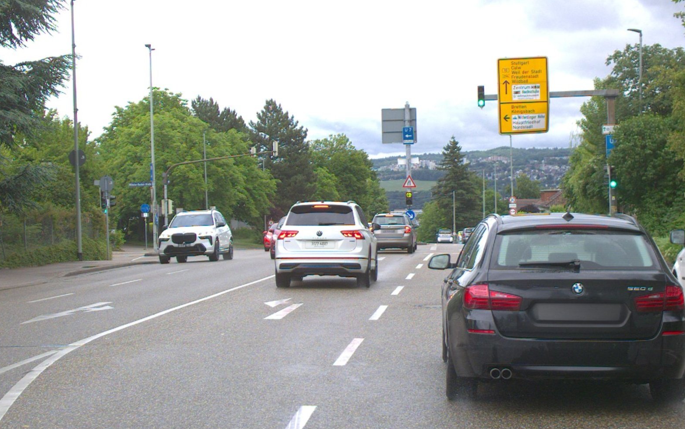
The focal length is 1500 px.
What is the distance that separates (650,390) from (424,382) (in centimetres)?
327

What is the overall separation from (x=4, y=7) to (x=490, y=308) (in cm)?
3222

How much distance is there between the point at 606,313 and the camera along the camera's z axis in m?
10.2

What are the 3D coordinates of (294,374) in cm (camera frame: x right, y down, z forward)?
(-44, 145, 1365)

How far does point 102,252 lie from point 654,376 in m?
42.4

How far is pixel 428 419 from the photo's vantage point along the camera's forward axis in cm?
1086

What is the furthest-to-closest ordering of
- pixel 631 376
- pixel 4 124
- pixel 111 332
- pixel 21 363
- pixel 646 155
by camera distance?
pixel 646 155, pixel 4 124, pixel 111 332, pixel 21 363, pixel 631 376

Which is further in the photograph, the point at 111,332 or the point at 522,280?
the point at 111,332

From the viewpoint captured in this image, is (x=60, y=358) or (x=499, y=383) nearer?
(x=499, y=383)

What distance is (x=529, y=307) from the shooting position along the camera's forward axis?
10.3m

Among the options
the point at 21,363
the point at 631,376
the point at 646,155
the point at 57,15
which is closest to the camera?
the point at 631,376

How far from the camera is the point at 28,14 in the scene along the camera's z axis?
44.1 metres

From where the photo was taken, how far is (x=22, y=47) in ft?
142

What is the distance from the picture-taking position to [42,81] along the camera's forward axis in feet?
144

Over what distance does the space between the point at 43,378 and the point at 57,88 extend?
34557 millimetres

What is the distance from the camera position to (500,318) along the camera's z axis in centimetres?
1044

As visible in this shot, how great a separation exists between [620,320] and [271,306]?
1299cm

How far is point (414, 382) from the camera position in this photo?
13190 millimetres

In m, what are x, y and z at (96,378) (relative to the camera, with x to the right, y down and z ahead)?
(-2.24, 1.48, 13.62)

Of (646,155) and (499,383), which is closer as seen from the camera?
(499,383)

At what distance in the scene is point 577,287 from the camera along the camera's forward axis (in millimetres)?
10256

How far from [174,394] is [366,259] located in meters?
15.6

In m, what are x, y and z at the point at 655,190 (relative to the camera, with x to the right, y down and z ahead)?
(12.11, -0.94, 58.08)
